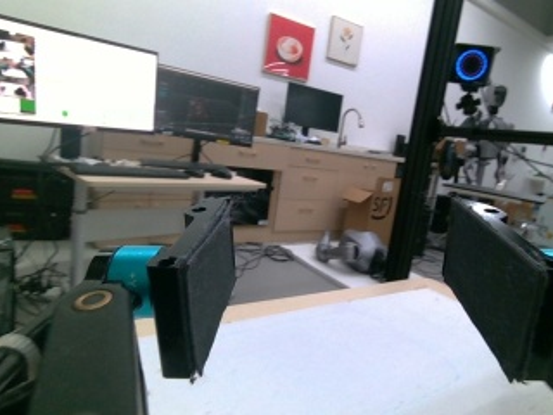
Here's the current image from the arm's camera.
**Pick the nearer of the spot at pixel (363, 76) and the spot at pixel (431, 146). Answer in a sentence.**
The nearer one is the spot at pixel (431, 146).

**Does the gap between the lens and the spot at pixel (121, 137) exceed 400 centimeters? (yes/no)**
No

**Is the spot at pixel (92, 28) more distant from the camera than 520 centimeters? (yes/no)**
No

**For this photo, is the spot at pixel (444, 298) or the spot at pixel (355, 66) closer to the camera? Answer in a sentence.**
The nearer one is the spot at pixel (444, 298).

